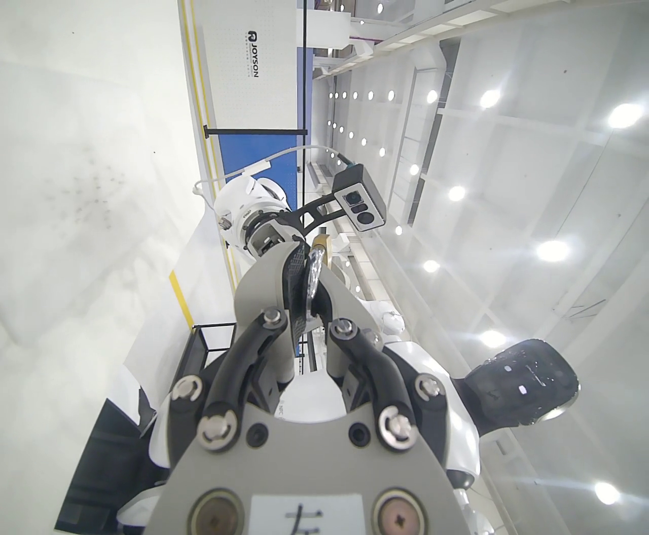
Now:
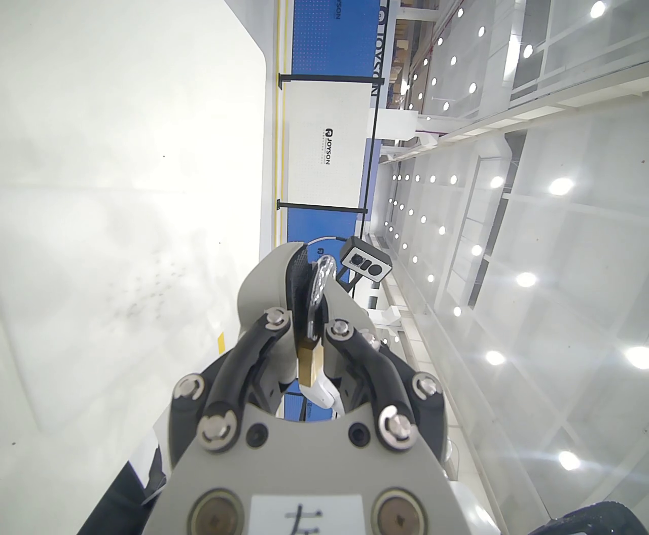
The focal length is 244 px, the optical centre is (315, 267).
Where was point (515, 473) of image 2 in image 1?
[450, 353]
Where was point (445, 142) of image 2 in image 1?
[381, 51]
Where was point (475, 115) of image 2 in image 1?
[410, 19]
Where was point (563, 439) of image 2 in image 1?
[486, 322]
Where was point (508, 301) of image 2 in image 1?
[441, 214]
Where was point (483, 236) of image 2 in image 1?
[420, 155]
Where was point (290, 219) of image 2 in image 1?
[222, 147]
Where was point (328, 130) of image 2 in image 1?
[251, 34]
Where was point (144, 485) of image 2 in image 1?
[135, 422]
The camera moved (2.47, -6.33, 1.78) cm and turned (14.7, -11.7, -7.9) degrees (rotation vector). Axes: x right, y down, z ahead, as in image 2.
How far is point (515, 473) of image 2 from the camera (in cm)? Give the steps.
In image 1: (450, 353)
Lens distortion: too large to triangulate
Estimated depth ≈ 347.5 cm
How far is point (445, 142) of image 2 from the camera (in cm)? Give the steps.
In image 1: (381, 51)
Lens distortion: too large to triangulate
Estimated depth ≈ 531.6 cm
